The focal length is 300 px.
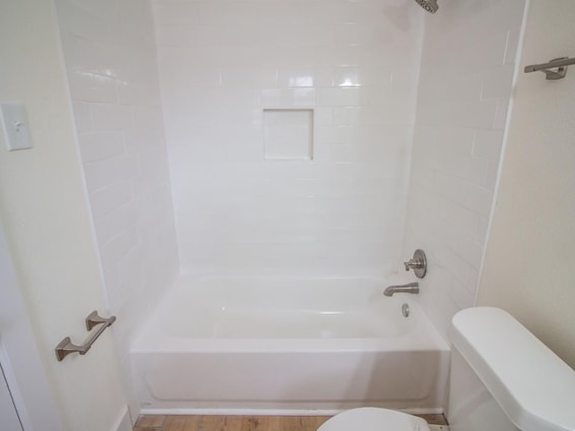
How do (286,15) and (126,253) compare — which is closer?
(126,253)

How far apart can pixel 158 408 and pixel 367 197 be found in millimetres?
1600

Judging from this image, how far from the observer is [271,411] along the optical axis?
144 cm

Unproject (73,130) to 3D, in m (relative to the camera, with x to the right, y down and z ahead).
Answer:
(-0.71, -0.28, 1.00)

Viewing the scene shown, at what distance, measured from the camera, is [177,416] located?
4.70 ft

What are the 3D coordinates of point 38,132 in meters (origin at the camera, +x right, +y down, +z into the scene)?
(-0.71, -0.24, 0.86)

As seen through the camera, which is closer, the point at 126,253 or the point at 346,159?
the point at 126,253

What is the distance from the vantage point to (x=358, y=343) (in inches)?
53.2

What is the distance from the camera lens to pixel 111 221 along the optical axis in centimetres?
120

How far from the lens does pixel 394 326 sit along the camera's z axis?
5.91ft

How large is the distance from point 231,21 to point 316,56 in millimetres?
498

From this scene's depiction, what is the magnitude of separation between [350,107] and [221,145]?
80 centimetres

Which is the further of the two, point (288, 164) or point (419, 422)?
point (288, 164)

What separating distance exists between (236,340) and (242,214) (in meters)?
0.82

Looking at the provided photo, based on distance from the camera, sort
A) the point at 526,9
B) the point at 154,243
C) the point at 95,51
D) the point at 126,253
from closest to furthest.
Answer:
1. the point at 526,9
2. the point at 95,51
3. the point at 126,253
4. the point at 154,243

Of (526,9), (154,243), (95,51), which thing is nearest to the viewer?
(526,9)

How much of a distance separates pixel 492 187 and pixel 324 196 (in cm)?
98

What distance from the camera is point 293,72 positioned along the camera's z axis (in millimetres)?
1698

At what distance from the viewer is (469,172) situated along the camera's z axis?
120 cm

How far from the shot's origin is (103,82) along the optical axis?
1.16m

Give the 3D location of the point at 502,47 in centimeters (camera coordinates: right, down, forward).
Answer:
(73, -57, 100)

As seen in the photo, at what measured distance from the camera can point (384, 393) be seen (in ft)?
4.55

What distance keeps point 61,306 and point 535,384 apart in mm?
1293
